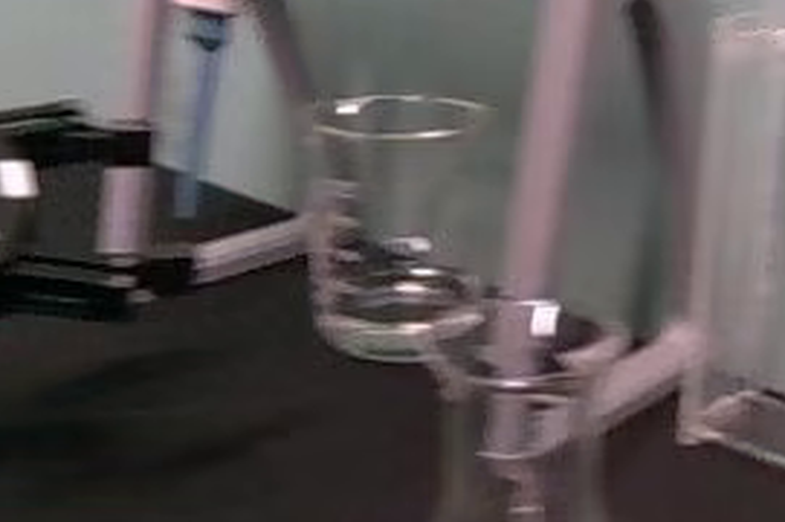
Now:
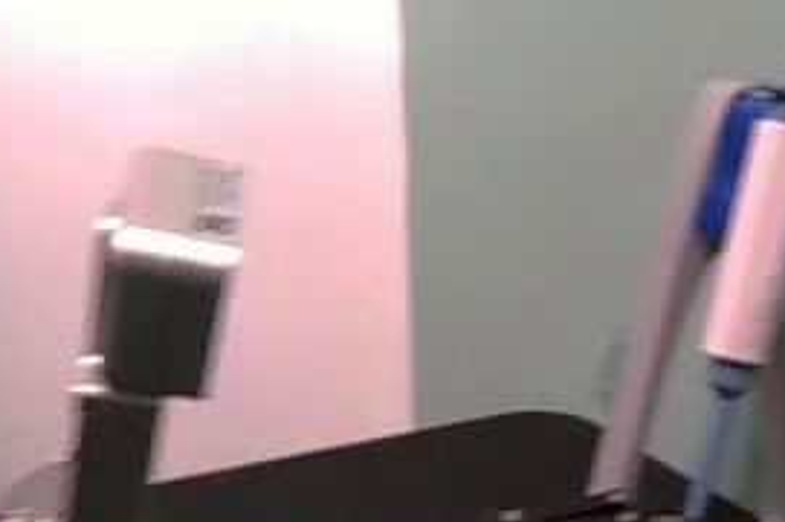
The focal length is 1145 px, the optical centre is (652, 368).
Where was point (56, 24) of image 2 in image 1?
out of view
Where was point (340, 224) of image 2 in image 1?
out of view
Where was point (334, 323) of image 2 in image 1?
out of view
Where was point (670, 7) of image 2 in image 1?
out of view
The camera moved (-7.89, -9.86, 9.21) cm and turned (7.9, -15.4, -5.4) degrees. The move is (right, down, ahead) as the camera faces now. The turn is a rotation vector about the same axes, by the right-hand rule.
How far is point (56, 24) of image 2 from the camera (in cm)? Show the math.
Same point in image 1: out of view, so can't triangulate
Depth by eye ≈ 84.9 cm
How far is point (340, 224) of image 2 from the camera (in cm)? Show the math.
Same point in image 1: out of view, so can't triangulate
Depth by eye ≈ 102.7 cm
